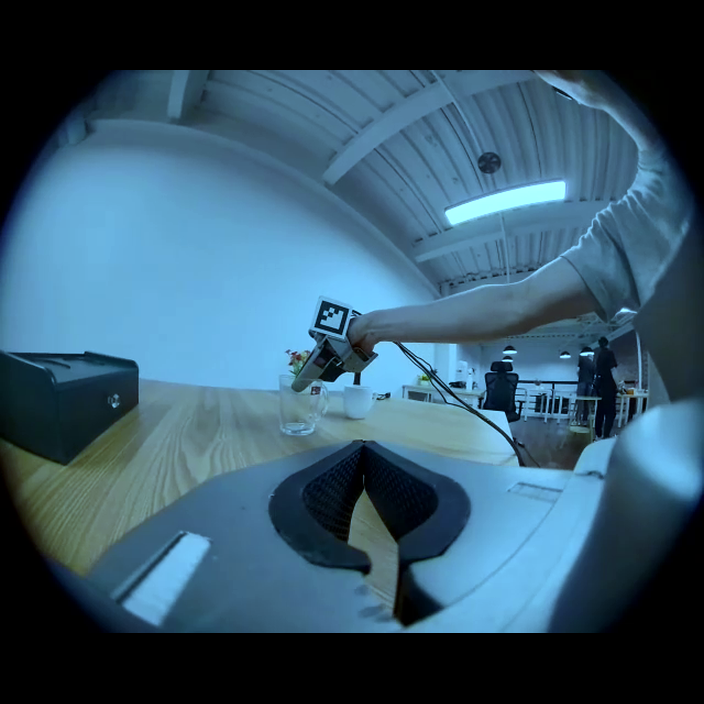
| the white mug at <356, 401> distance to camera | 39.7 centimetres. |
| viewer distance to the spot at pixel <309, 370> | 30.6 centimetres. |
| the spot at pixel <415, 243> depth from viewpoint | 231.8 centimetres. |
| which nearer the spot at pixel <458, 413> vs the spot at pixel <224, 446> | The spot at pixel <224, 446>. |
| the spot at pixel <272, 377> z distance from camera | 112.1 centimetres. |
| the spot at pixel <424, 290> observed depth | 273.2 centimetres. |
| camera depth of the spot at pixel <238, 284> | 94.7 centimetres. |
